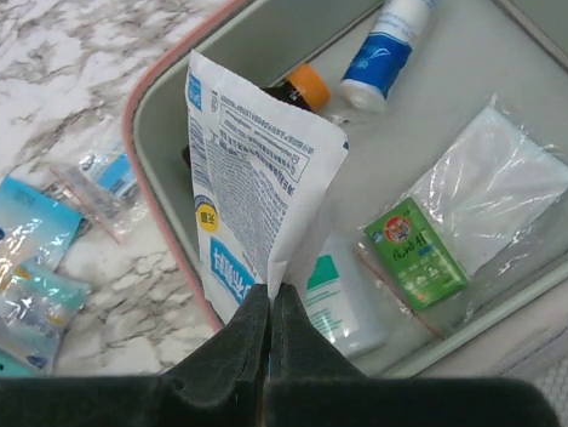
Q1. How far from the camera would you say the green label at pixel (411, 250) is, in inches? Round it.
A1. Looks like 10 inches.

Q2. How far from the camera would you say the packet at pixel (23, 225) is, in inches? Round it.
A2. Looks like 15 inches.

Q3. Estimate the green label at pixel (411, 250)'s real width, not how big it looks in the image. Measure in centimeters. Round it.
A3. My estimate is 3 centimeters.

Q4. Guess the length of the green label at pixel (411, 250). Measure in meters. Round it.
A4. It comes to about 0.06 meters.

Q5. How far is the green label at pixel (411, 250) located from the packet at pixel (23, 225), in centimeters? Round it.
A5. Roughly 31 centimeters in a straight line.

